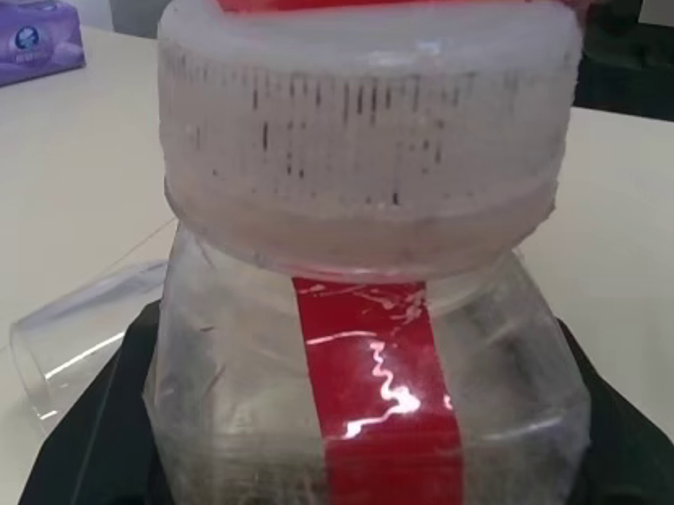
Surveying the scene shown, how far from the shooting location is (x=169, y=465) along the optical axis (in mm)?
60

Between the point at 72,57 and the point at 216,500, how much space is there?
0.769 meters

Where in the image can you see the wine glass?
[85,345]

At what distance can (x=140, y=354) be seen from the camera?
0.231 ft

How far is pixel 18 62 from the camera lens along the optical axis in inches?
26.50

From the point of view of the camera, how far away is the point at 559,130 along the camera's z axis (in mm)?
63

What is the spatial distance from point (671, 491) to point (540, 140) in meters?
0.036

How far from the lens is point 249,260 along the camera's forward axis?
0.204ft

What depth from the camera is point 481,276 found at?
66 mm

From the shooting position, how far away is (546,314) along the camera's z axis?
0.072m

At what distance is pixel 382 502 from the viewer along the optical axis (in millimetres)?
57

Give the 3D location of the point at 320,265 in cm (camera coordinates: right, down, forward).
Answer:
(-0.2, 0.1, 5.9)

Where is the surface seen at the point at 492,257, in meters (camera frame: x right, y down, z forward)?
(0.015, 0.000, 0.064)

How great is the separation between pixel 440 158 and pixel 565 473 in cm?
3.2

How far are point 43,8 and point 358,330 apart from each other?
75.3 centimetres
